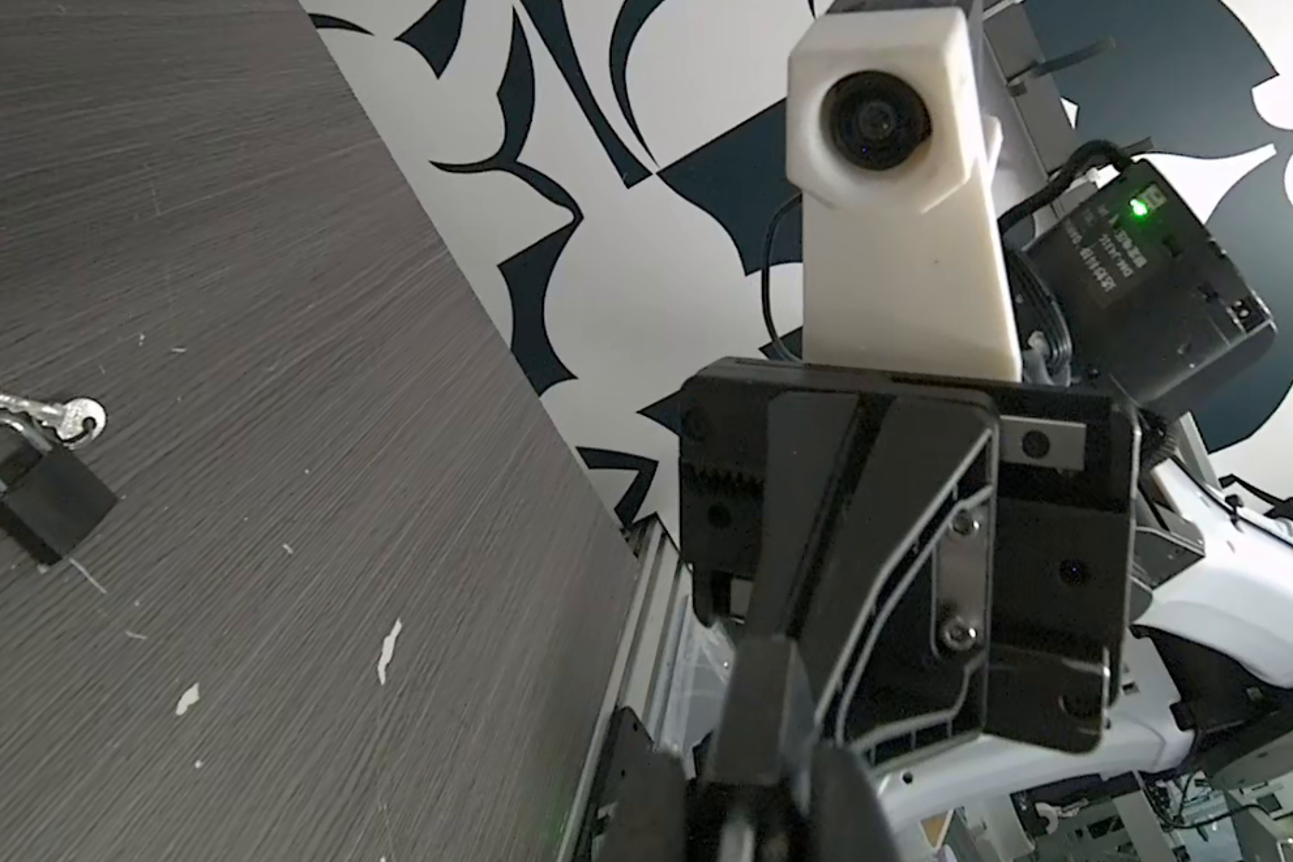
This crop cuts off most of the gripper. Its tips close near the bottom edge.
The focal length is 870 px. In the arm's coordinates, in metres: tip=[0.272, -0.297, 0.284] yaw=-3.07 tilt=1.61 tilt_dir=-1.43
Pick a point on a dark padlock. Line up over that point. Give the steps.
Dark padlock: at (61, 506)
Going straight down, the gripper lands: below the image
Gap right in the image ≈ -0.041 m
Gap up in the image ≈ 0.197 m
Image right, in the arm's axes = (cos(yaw), sin(yaw)) = (cos(-3.07), sin(-3.07)) = (-0.997, -0.072)
Image up, in the arm's axes = (-sin(yaw), cos(yaw)) = (0.072, -0.997)
Move = gap right * image right + gap up * image up = -0.041 * (-0.997, -0.072) + 0.197 * (0.072, -0.997) = (0.055, -0.193) m
Target = tip + move = (0.272, -0.297) + (0.055, -0.193) = (0.327, -0.490) m
Length of the move = sqrt(0.055^2 + (-0.193)^2) = 0.201 m
Lined up before moving (within 0.02 m)? 0.201 >= 0.02, so no
